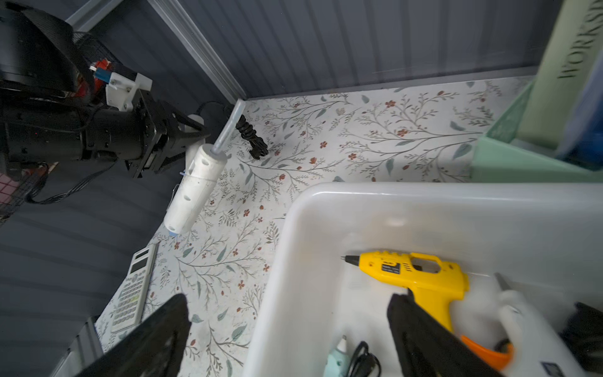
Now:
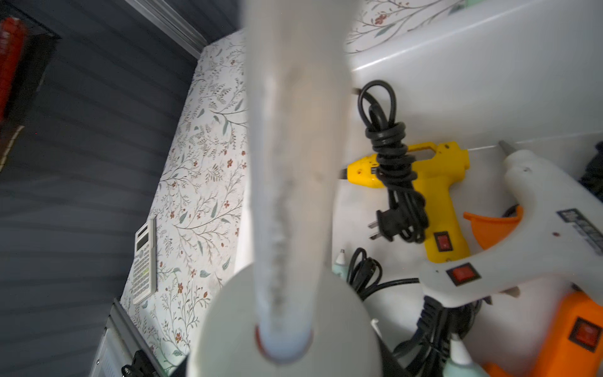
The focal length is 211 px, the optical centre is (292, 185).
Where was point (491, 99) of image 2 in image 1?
[490, 243]
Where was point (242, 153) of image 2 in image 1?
[260, 207]
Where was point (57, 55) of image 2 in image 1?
hidden
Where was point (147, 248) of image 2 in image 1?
[143, 274]
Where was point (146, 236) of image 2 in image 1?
[144, 260]
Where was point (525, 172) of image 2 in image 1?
[516, 313]
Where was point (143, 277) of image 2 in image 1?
[130, 304]
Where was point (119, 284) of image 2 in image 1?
[99, 303]
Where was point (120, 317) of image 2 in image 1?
[90, 342]
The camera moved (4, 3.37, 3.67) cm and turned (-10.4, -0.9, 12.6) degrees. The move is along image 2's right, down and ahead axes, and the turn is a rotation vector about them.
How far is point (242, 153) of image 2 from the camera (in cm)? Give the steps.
In image 1: (260, 207)
Lens distortion: small
Without the rotation = (260, 207) rotated by (10.4, 0.9, -12.6) degrees = (265, 175)
Parallax in x = 265 − 242 = 23 px
Pixels from centre = 265 − 292 = -27 px
Depth = (focal length × move right − pixels from centre × move ahead) ÷ parallax = (211 × 4 − (-27) × 3.67) ÷ 23 = (844 − (-99.09)) ÷ 23 = 943.09 ÷ 23 = 41.0 cm
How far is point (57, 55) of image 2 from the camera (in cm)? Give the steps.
In image 1: hidden, so can't triangulate
Depth by eye ≈ 45.4 cm
